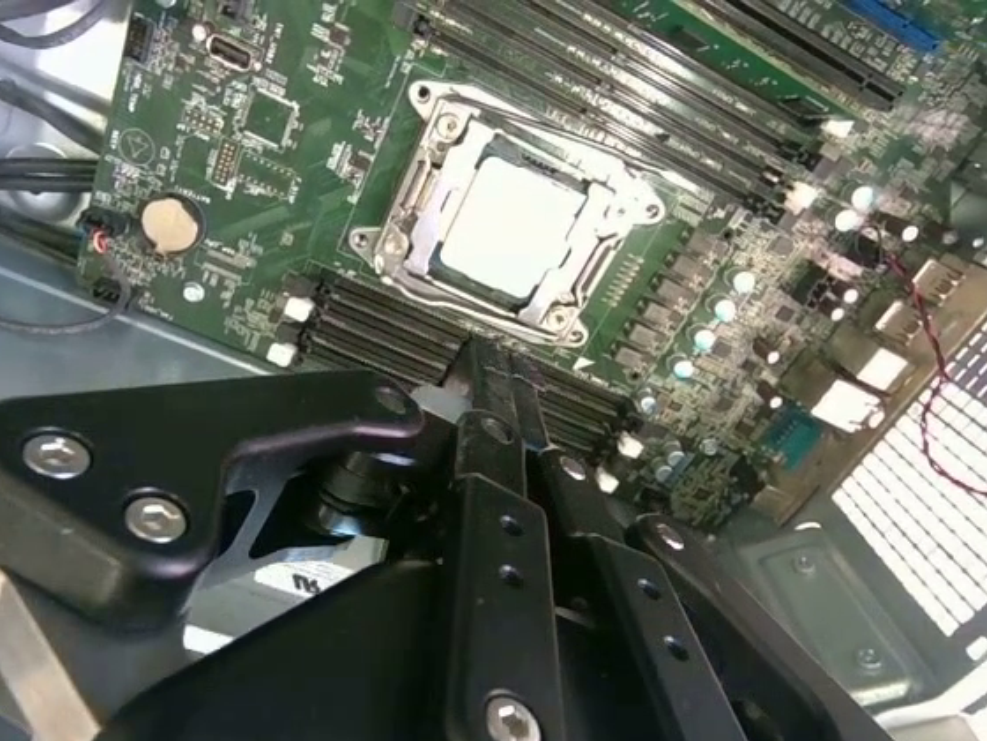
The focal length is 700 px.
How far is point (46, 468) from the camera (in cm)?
6.8
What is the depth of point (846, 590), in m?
0.248
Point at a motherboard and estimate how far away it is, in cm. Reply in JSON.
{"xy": [679, 198], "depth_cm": 25.8}
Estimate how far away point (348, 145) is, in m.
0.247
